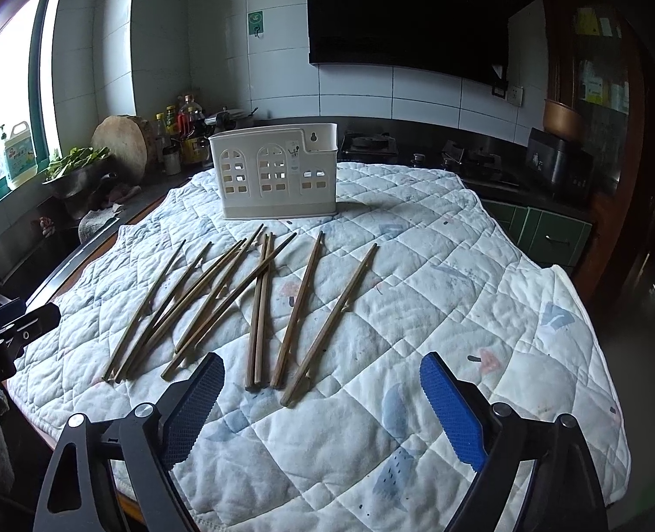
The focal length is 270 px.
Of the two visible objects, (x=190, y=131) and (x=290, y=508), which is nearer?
(x=290, y=508)

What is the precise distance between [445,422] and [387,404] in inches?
4.16

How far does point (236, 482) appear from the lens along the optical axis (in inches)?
4.84

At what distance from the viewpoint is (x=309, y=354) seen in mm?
209

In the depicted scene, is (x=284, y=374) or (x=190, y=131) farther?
(x=190, y=131)

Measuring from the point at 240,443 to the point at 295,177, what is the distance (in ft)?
1.143

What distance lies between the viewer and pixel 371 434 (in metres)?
0.155

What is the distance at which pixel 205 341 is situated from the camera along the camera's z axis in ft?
0.728

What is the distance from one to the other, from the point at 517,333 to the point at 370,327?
6.13 inches

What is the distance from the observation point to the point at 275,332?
9.15 inches

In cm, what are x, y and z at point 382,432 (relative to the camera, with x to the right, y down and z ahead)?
(3.9, 11.3, 15.5)

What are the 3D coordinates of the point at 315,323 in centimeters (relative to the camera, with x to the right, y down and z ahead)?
(-1.1, 5.3, 24.2)

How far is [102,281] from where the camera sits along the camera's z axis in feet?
0.986

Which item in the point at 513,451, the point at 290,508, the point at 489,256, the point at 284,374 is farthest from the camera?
the point at 489,256

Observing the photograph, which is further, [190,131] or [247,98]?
[247,98]

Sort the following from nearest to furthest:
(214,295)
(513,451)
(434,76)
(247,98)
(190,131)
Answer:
(513,451)
(214,295)
(190,131)
(434,76)
(247,98)

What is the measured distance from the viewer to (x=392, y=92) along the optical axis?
39.55 inches

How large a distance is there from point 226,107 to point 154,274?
3.769ft

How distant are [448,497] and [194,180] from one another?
0.798 meters

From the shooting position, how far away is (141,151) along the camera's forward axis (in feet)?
2.165

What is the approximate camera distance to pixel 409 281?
11.50 inches

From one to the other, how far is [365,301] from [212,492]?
0.218 metres

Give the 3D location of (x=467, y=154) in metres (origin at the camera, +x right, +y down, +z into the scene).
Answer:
(0.525, -0.426, 0.848)
